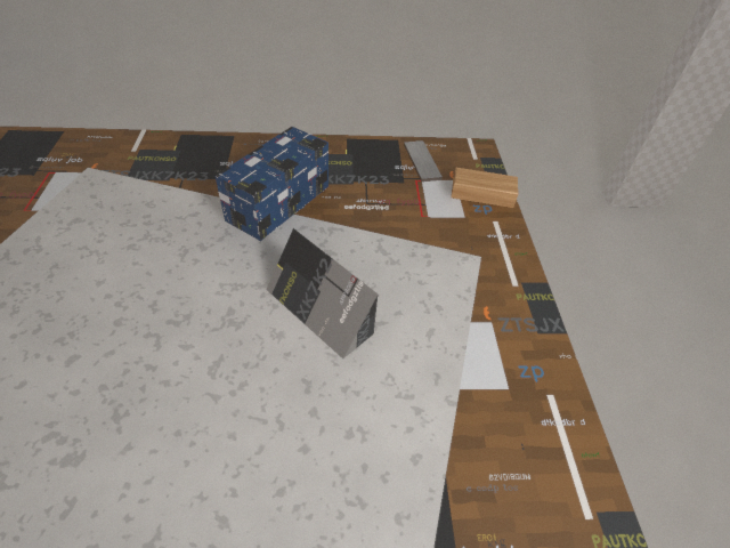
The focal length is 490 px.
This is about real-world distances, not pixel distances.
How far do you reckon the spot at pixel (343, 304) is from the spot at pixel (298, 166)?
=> 178 mm
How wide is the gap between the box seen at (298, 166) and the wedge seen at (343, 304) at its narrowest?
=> 58 mm
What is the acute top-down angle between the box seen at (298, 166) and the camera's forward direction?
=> 31 deg
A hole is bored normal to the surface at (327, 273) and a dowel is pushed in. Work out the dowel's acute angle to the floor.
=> 34 deg
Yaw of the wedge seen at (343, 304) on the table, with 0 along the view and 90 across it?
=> 49 deg
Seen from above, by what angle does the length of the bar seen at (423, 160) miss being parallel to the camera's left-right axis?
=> 78 deg
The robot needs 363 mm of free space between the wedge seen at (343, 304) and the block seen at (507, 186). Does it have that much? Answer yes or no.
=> No
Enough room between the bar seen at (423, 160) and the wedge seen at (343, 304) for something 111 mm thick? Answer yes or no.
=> Yes
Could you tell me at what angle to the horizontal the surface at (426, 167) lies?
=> 0 deg
